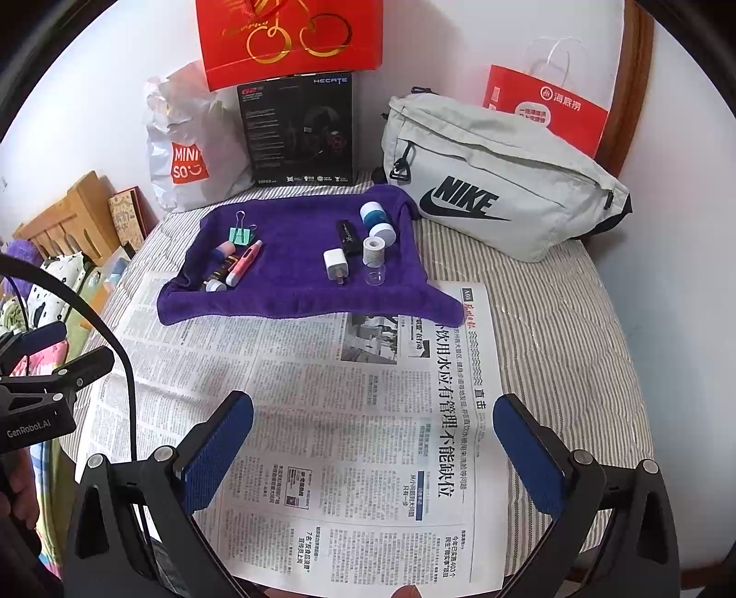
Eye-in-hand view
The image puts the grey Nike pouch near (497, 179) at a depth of 341 millimetres.
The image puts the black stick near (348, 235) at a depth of 401 millimetres.
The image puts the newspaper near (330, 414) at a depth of 263 millimetres.
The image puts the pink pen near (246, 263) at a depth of 369 millimetres.
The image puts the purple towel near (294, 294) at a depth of 309 millimetres.
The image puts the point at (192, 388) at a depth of 267 millimetres.
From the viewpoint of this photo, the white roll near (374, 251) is 357 millimetres away.
